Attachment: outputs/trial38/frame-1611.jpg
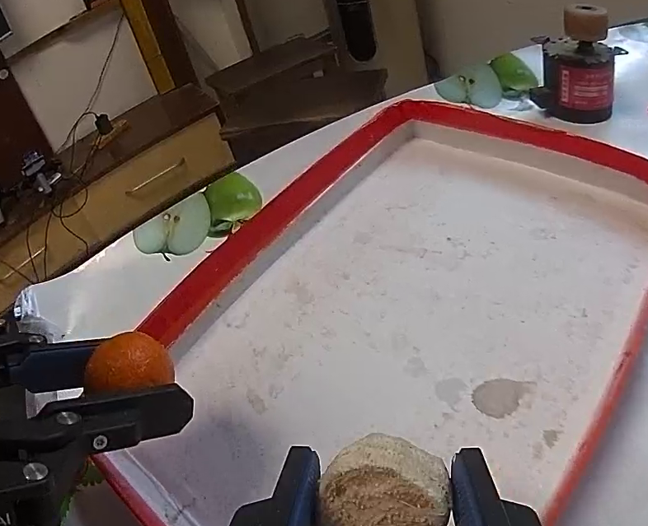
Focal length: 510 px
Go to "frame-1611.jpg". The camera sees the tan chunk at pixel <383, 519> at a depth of 0.093 m.
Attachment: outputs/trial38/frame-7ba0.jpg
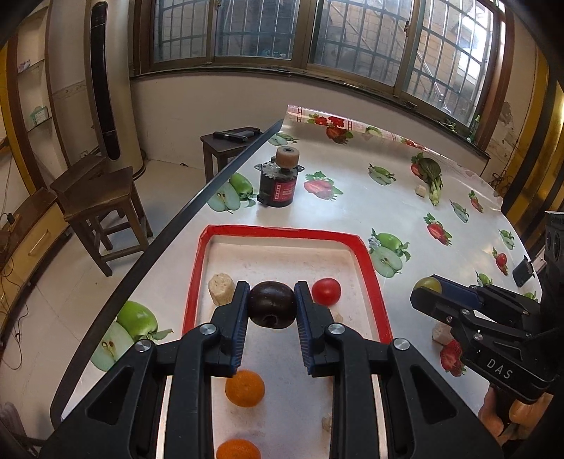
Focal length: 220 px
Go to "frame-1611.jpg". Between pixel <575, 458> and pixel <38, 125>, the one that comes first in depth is pixel <575, 458>.
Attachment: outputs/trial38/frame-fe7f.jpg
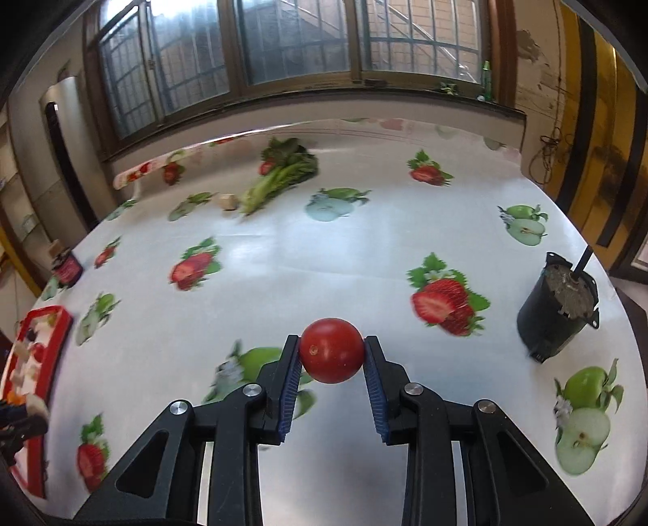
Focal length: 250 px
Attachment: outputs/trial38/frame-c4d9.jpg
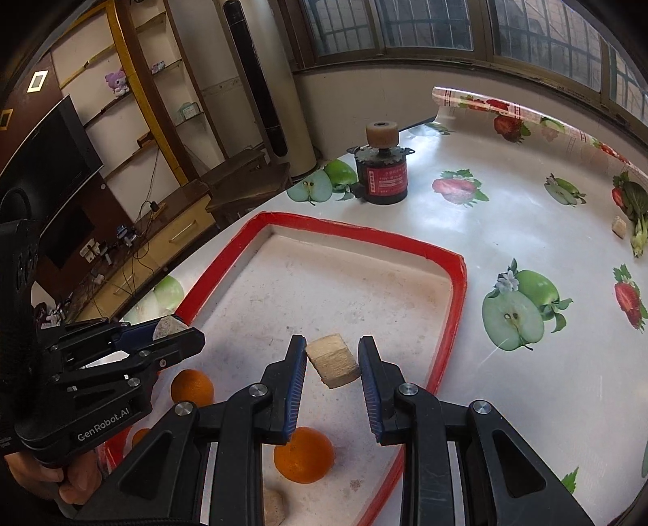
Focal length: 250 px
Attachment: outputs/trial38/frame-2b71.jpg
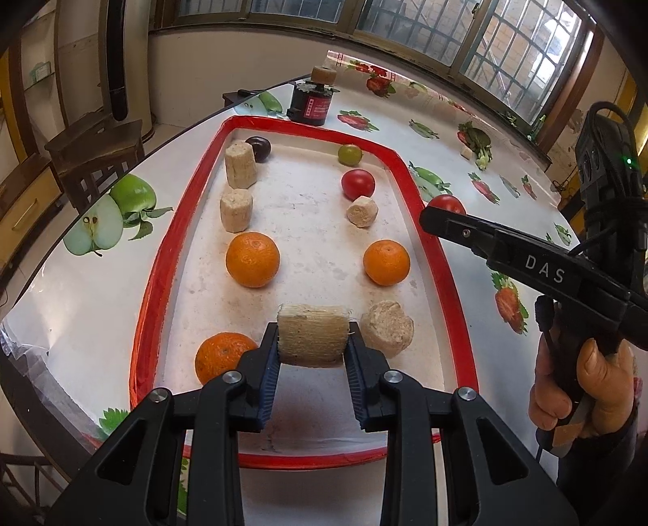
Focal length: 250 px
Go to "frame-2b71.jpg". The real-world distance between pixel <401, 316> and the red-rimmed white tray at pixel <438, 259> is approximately 0.081 m.
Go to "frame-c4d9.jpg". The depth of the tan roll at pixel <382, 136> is 0.214 m.
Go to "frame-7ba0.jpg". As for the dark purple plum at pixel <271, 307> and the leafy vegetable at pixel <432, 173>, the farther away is the leafy vegetable.
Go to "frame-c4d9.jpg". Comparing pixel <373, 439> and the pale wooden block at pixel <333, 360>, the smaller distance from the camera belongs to the pale wooden block at pixel <333, 360>.
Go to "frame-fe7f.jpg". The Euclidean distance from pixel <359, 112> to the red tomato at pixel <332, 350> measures 1.124 m.
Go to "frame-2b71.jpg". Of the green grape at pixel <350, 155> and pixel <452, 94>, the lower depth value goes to the green grape at pixel <350, 155>.
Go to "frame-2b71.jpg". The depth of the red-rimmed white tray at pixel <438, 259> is 0.195 m.
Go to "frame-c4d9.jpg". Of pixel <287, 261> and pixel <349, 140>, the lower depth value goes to pixel <287, 261>.
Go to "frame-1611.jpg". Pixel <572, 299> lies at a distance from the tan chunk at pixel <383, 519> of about 0.177 m.
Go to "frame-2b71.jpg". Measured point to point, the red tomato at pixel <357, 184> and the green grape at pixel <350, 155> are 0.065 m apart.
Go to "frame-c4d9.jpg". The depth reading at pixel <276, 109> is 1.428 m.
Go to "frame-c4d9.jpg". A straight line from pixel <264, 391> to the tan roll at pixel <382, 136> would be 0.237 m long.
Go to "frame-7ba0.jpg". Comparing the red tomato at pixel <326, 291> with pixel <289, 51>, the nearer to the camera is the red tomato at pixel <326, 291>.
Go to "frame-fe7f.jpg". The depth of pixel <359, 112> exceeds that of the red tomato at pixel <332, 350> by 0.814 m.
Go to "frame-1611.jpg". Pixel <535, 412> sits 0.190 m from the camera.
